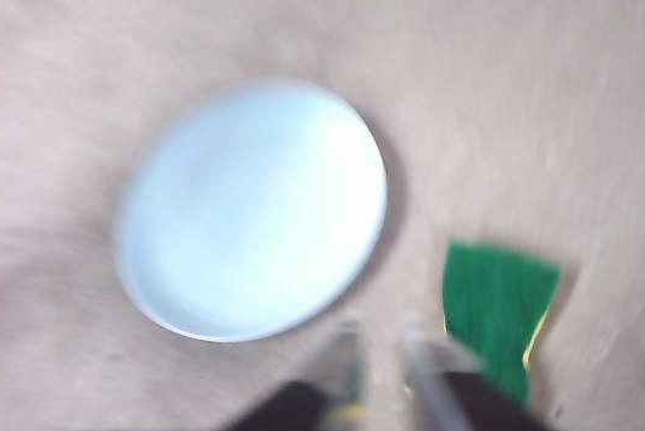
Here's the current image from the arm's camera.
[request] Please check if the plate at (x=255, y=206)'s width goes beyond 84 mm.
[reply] yes
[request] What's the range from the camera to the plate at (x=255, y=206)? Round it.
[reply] 16 in
